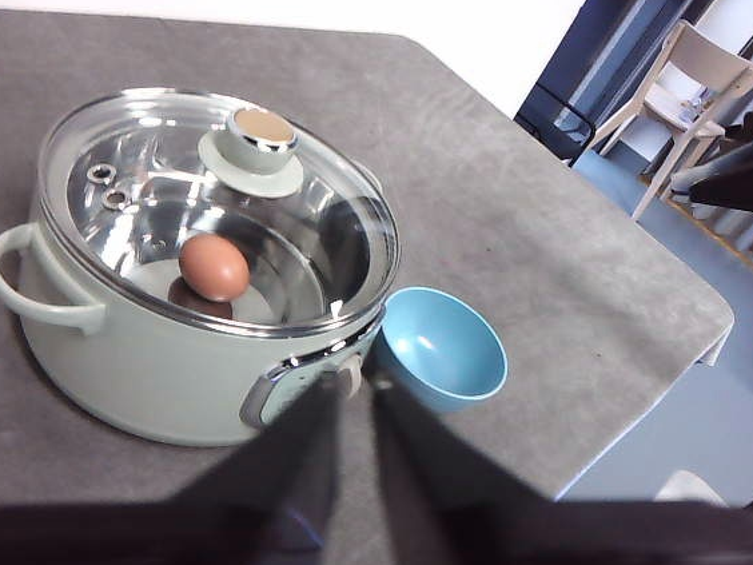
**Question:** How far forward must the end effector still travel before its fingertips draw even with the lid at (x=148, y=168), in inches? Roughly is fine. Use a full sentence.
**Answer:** Along where the gripper points, the separation between its tips and the lid at (x=148, y=168) is 12 inches.

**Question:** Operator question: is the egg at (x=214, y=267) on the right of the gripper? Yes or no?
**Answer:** no

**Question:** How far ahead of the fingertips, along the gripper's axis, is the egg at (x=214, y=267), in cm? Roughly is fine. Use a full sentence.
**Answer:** The forward offset of the egg at (x=214, y=267) from the gripper's fingertips along the tool axis is 28 centimeters.

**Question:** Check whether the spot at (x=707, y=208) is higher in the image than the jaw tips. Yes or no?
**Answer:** Yes.

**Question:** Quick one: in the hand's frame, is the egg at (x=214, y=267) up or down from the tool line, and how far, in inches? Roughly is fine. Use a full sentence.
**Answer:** The up/down offset of the egg at (x=214, y=267) from the tool axis, in the gripper frame, is 3 inches down.

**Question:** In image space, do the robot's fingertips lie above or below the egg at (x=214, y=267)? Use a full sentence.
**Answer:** The robot's fingertips appear below the egg at (x=214, y=267) in the image.

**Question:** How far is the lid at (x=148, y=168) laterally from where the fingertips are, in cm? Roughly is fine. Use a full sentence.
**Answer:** Measured sideways from the fingers, the position of the lid at (x=148, y=168) is 14 centimeters left.

